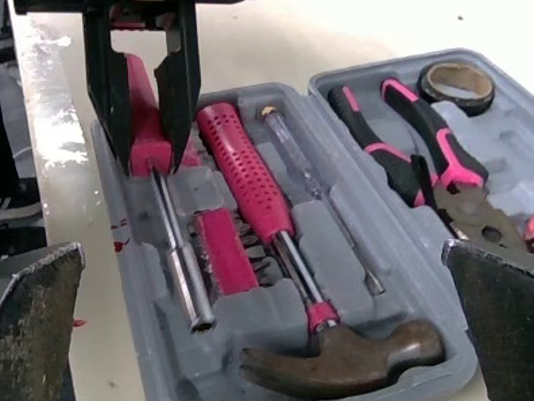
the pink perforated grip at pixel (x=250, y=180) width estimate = 0.8 in
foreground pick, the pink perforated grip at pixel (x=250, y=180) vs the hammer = The hammer
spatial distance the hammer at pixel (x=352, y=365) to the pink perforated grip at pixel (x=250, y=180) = 4.0 in
